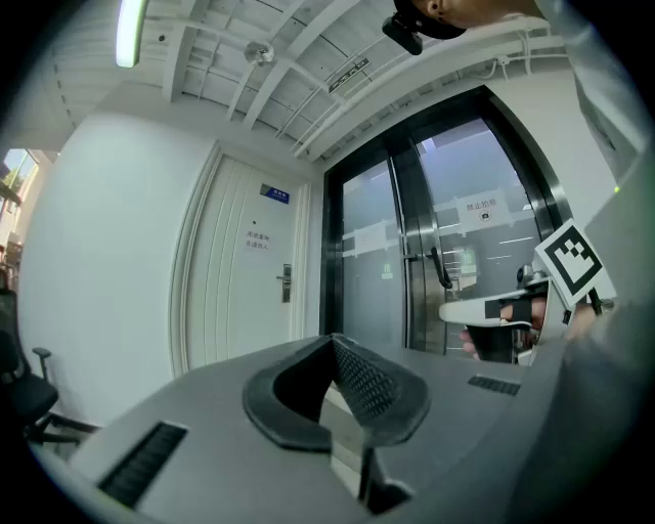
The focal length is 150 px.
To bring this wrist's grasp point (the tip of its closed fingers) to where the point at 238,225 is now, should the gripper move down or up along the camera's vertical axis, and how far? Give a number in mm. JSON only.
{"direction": "up", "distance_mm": 326}

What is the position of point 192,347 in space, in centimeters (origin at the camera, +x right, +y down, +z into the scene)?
(-91.3, 59.4, 77.0)

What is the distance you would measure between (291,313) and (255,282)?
421 millimetres

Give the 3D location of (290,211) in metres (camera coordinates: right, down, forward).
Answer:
(-0.358, -0.475, 1.433)

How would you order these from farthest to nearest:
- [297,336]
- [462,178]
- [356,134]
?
1. [356,134]
2. [297,336]
3. [462,178]

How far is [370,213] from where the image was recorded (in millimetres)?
1359

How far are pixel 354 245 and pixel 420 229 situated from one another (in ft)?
2.012

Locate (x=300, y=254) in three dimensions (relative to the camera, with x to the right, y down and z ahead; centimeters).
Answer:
(-24.8, -5.6, 140.8)

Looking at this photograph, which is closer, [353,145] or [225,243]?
[225,243]

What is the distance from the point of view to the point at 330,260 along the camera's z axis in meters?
1.575

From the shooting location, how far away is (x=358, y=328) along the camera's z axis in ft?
4.200

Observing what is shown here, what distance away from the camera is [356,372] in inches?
2.95

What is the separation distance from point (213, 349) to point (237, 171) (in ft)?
4.660

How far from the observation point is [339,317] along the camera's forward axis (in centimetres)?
145.9

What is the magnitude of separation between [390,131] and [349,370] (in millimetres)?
1791

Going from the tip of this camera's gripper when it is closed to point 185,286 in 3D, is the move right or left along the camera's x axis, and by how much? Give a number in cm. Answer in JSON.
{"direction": "left", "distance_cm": 93.1}

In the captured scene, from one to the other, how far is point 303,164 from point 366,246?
116.5 centimetres

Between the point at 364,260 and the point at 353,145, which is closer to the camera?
the point at 364,260

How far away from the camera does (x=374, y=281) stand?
4.072 ft

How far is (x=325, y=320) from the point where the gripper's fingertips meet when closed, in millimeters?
1435

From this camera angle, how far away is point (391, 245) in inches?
46.05

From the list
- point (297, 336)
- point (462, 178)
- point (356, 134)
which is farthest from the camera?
point (356, 134)

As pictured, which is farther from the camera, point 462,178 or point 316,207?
point 316,207

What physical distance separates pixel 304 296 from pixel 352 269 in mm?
508

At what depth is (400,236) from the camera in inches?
41.56

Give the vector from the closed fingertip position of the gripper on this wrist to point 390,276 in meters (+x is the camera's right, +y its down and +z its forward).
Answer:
(0.480, 0.075, 1.031)

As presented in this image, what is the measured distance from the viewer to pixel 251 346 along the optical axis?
3.430ft
